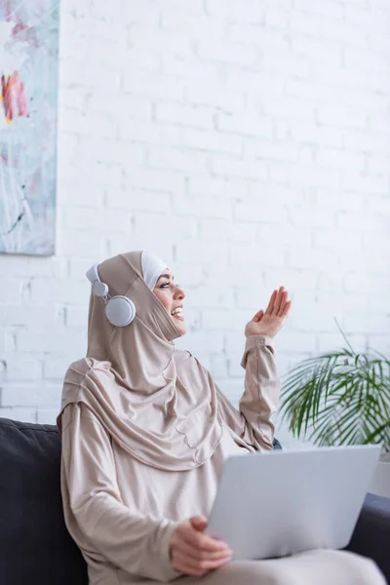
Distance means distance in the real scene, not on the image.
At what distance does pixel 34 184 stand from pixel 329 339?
48.0 inches

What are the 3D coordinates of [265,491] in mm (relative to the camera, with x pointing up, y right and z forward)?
(-359, 127, 1475)

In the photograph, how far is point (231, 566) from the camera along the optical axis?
149cm

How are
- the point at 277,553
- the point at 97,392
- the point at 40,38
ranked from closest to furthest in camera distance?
the point at 277,553 → the point at 97,392 → the point at 40,38

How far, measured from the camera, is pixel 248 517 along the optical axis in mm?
1475

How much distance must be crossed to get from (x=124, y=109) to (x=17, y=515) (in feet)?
4.55

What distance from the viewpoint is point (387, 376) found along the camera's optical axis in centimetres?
279

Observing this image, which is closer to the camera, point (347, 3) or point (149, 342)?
point (149, 342)

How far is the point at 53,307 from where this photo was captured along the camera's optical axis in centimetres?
256

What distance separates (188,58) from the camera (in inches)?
110

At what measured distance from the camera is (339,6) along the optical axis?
3.07 metres

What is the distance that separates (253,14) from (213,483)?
5.68 feet

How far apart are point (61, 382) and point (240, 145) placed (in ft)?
3.38

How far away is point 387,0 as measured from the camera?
3.15 metres

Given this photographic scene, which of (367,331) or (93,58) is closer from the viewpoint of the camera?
(93,58)

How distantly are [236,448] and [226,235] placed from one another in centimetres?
93

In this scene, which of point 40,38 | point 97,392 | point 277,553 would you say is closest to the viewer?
point 277,553

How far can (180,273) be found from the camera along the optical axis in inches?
108

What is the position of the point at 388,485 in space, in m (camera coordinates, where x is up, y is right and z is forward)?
(-0.63, 0.63, 2.67)

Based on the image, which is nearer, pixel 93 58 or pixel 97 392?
pixel 97 392

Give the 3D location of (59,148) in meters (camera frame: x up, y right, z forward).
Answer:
(0.45, -0.43, 2.58)

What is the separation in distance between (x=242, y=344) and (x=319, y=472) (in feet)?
4.31

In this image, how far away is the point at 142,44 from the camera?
272 centimetres
